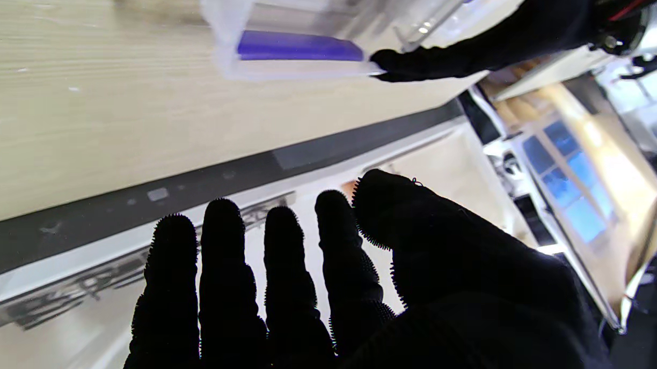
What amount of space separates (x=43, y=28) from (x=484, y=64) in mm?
325

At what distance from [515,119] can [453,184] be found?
854 millimetres

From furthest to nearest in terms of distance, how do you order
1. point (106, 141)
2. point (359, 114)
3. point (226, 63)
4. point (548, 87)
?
1. point (548, 87)
2. point (359, 114)
3. point (106, 141)
4. point (226, 63)

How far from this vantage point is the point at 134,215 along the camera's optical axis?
42.3 centimetres

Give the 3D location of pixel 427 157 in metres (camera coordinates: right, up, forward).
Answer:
(0.283, 0.078, 0.859)

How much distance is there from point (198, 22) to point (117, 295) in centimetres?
35.8

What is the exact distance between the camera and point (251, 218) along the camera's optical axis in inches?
19.94

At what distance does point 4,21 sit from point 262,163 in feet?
1.401

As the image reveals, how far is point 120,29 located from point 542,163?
5.541ft

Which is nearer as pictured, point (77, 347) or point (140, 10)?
point (140, 10)

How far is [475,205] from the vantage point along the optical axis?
0.901 metres

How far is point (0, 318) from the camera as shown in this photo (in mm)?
308

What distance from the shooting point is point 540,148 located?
1.467m

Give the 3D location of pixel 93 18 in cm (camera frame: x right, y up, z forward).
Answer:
(-15.2, 10.8, 18.2)

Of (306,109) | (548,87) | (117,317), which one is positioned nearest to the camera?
(117,317)

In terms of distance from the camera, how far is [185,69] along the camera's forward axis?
0.870 feet

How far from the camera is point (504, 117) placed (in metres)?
1.431

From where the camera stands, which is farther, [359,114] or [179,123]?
[359,114]

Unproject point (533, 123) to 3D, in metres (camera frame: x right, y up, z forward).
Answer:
(1.032, 0.307, 1.521)

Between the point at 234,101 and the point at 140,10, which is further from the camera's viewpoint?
the point at 234,101

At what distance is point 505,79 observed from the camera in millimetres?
1500

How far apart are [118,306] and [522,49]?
0.524 meters

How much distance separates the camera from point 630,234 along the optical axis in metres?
1.569
